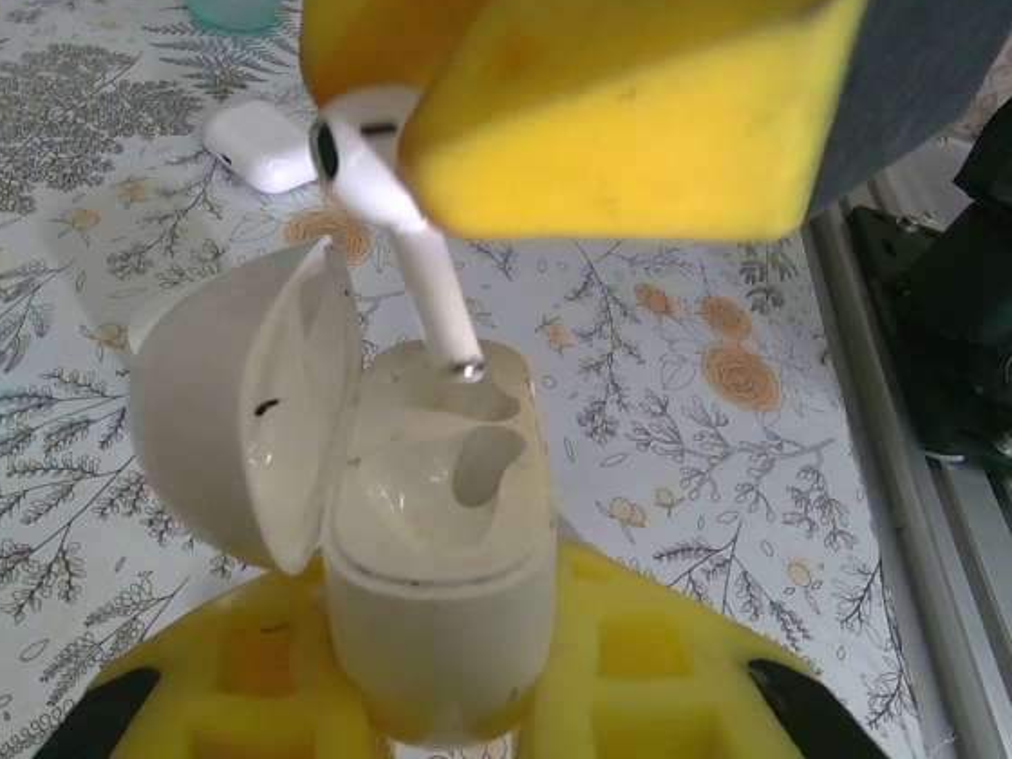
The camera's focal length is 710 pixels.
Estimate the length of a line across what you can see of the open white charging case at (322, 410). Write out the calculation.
Actual size ≈ 4.7 cm
Edge pixels: (199, 286), (550, 640)
Size in pixels = √((550 - 199)² + (640 - 286)²) = 499 px
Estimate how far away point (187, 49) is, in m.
0.417
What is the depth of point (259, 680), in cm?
6.8
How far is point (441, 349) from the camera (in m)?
0.080
